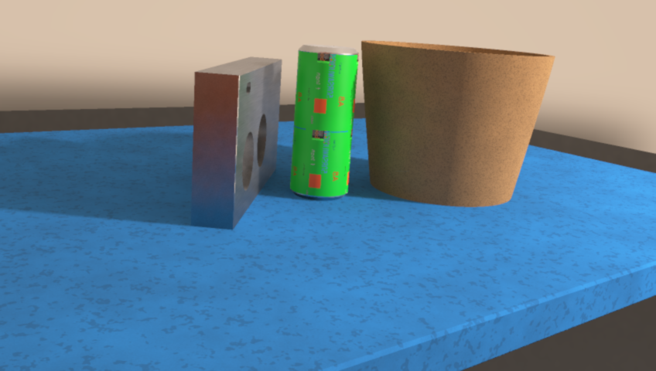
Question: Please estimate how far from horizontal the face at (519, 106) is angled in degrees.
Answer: 82 deg.

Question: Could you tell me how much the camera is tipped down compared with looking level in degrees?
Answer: 14 deg.

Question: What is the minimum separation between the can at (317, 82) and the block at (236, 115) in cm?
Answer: 3 cm.

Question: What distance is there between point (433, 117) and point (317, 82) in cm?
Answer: 11 cm.

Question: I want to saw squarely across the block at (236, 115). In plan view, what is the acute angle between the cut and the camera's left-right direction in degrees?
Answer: 3 deg.

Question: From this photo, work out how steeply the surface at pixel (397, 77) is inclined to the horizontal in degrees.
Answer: 82 deg.

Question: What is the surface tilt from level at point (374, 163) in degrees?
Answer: 81 deg.

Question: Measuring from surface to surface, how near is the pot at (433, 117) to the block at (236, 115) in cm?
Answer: 8 cm.

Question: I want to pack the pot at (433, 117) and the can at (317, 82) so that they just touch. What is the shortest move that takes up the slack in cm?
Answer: 2 cm.

